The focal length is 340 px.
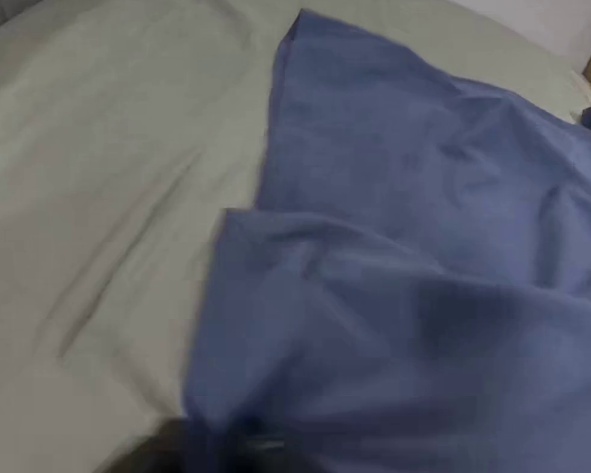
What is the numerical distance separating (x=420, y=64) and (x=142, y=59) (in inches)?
10.99

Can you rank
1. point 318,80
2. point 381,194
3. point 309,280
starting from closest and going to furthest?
point 309,280, point 381,194, point 318,80

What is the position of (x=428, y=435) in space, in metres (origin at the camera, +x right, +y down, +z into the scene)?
(0.064, 0.084, 0.131)

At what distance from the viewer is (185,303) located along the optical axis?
13.5cm

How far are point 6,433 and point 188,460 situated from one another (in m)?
0.084

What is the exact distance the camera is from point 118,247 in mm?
144

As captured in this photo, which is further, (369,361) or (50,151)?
(50,151)

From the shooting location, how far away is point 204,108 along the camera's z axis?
0.219 m

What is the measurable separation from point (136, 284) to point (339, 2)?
509mm

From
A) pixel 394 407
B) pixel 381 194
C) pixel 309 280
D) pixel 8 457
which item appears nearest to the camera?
pixel 8 457

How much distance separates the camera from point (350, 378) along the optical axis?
5.52 inches

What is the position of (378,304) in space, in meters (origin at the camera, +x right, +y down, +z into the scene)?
(0.040, 0.031, 0.160)

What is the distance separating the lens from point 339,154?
20.9 centimetres

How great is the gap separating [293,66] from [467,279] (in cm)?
21.3

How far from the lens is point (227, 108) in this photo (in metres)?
0.221

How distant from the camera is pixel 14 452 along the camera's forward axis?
0.264 ft

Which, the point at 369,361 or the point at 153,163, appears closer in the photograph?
the point at 369,361

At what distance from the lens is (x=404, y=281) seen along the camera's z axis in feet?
0.538

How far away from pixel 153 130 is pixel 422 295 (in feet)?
0.593

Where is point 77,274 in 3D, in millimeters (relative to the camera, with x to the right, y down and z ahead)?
(-97, 15, 132)

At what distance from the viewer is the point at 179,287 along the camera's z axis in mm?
139

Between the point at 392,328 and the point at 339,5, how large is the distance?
473mm
